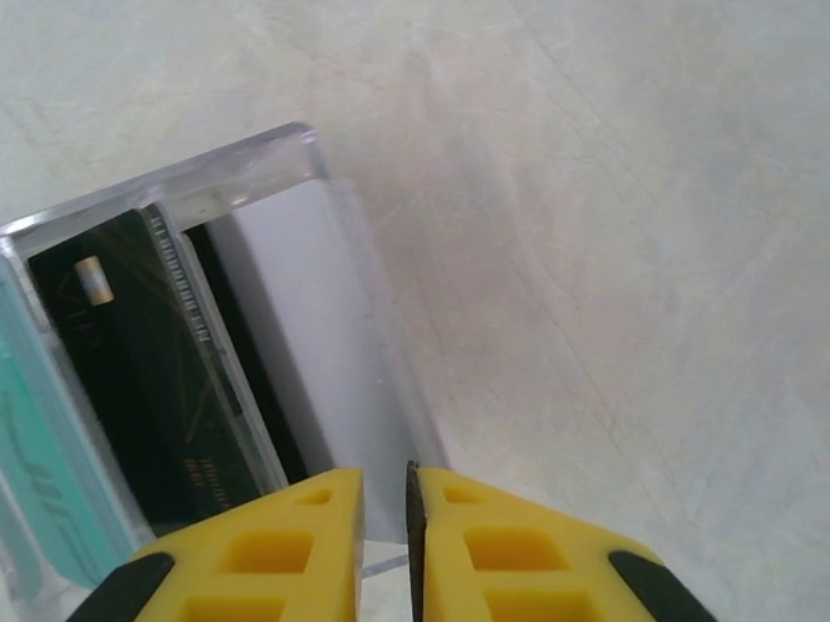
After rotating the image 360 degrees, is the black card near column 140, row 375 on the right or left of the grey card near column 311, row 333?
left
Would telling the robot to swing its gripper leftward in the camera frame send it toward it or away from it, with respect to the black card near column 140, row 375?
toward it
